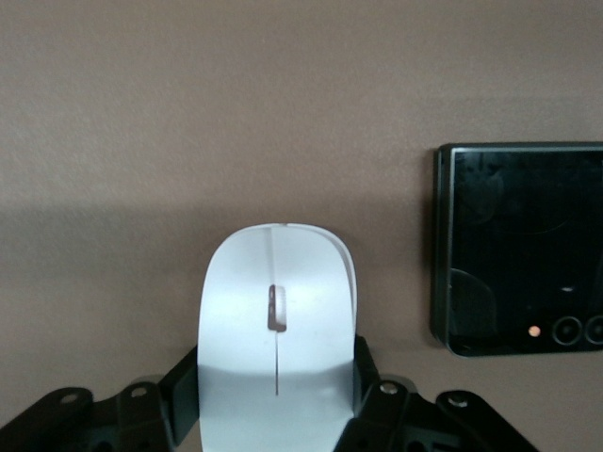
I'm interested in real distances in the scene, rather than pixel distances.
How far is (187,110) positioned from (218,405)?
0.358 ft

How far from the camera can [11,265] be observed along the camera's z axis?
140 mm

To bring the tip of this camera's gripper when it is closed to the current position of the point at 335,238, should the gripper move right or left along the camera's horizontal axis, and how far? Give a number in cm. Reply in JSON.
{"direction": "right", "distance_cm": 2.3}

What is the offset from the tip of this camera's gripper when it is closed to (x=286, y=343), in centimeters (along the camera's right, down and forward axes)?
(0.4, -2.1, -3.3)

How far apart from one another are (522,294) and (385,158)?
0.243 ft

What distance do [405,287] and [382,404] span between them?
0.054 m

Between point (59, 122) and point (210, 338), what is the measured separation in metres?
0.099

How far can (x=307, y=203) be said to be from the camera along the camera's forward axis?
144mm

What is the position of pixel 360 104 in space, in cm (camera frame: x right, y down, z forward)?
(2.2, -4.8, 14.1)

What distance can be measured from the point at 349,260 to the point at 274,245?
0.101 feet

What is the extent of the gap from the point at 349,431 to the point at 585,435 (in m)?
0.140

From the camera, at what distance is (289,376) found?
0.131 meters

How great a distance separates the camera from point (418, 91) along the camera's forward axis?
0.142m

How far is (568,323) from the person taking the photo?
142mm

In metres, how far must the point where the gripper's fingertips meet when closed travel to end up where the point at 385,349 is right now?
0.048

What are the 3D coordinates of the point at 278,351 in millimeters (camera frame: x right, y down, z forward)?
(-9, 44, 131)

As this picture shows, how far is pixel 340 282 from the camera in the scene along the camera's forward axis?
134 mm

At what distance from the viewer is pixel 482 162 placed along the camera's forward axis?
5.22 inches

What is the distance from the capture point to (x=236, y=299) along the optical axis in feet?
0.435

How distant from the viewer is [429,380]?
0.154m

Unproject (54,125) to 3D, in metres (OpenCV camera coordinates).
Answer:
(-0.094, -0.039, 0.136)
